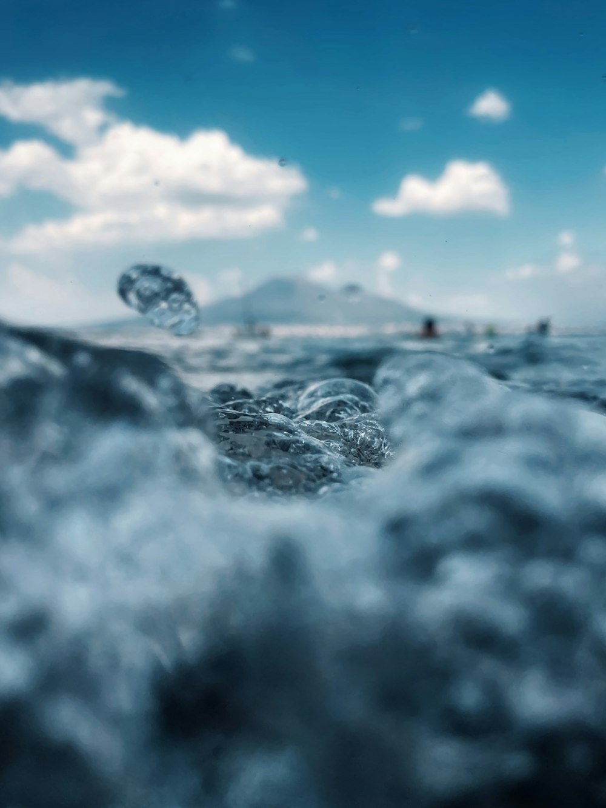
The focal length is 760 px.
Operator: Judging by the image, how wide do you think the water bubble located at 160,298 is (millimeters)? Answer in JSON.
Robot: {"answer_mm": 16}
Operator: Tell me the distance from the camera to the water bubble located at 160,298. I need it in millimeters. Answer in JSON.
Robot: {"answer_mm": 240}
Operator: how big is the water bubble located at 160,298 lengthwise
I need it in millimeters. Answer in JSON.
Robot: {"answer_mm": 29}
